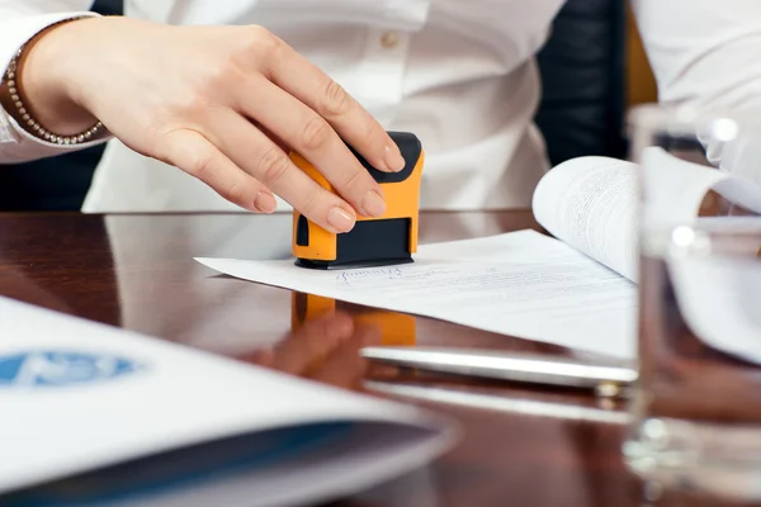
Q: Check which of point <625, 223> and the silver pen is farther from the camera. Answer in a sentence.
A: Point <625, 223> is deeper.
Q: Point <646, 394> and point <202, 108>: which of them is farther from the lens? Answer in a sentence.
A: I'd go with point <202, 108>.
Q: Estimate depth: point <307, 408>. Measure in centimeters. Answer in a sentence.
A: It's roughly 45.6 centimetres from the lens.
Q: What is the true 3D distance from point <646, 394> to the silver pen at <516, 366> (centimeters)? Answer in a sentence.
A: My estimate is 8.1 centimetres.
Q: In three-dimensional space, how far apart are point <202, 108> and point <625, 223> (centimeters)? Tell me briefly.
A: Estimated: 24.3 centimetres.
